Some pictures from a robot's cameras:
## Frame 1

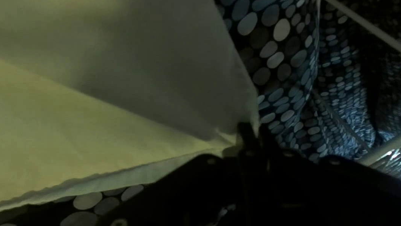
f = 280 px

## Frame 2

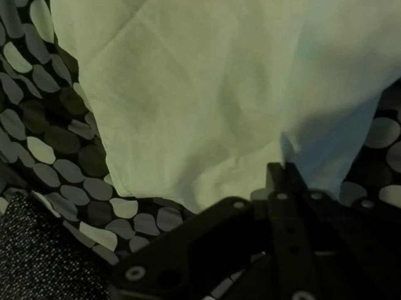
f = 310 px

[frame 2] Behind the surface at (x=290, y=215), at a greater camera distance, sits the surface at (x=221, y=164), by 20.2 cm.
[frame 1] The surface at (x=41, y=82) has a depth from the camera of 16.2 cm.
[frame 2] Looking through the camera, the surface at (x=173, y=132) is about 31.2 cm away.
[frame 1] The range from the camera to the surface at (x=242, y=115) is 17.5 cm.
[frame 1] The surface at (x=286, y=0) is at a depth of 25.0 cm.
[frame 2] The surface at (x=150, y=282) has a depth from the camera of 8.4 cm.
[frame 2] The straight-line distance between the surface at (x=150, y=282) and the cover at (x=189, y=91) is 22.4 cm.
